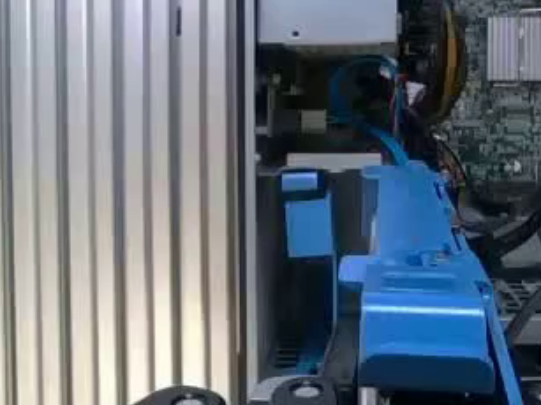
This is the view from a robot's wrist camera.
**how about the blue carrier at pixel (x=423, y=317), is it farther than 270mm from the camera
Answer yes or no.**
no

**how about point (x=272, y=298), is it farther than 200mm from the camera
Answer yes or no.**
yes

**how about point (x=92, y=155), is it farther than 400mm from the camera
Answer yes or no.**
yes

**how about point (x=476, y=307), is it farther than 200mm from the camera
Answer yes or no.**
no

